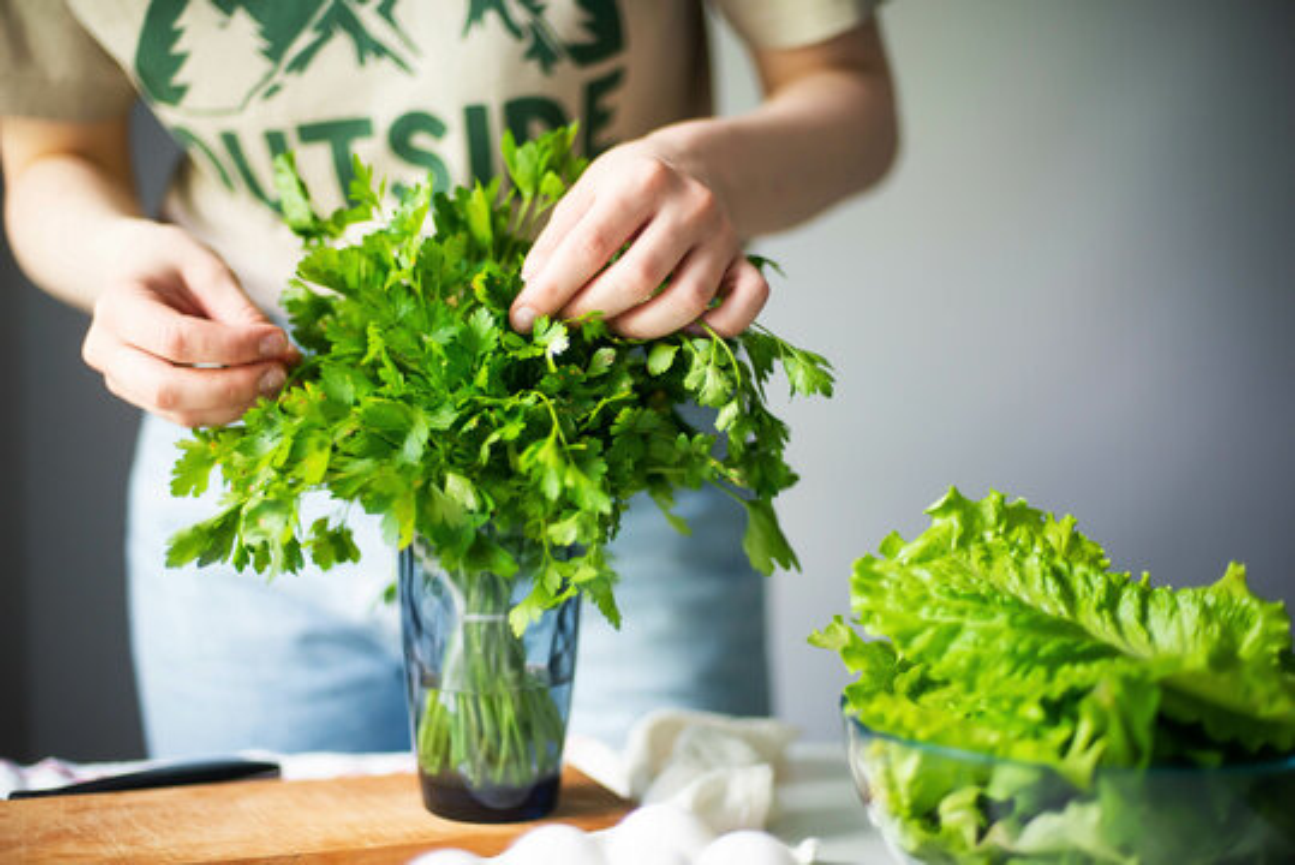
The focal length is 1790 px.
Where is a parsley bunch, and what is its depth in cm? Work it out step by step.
Pixel: (481, 402)
Endpoints: (198, 431), (827, 392)
Size in the image = sqrt((827 - 198)^2 + (431 - 392)^2) = 630 px
Real size: about 24.5 cm
Depth = focal length * real size / size in the image = 1790 * 24.5 / 630 = 69.6 cm
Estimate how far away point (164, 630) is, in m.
1.002
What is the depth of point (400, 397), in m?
0.680
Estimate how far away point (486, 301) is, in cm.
70.0
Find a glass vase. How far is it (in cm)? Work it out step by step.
Pixel: (484, 690)
Endpoints: (421, 541), (510, 820)
Size in the image = sqrt((510 - 421)^2 + (820 - 541)^2) = 293 px
Real size: about 12.4 cm
Depth = focal length * real size / size in the image = 1790 * 12.4 / 293 = 75.8 cm
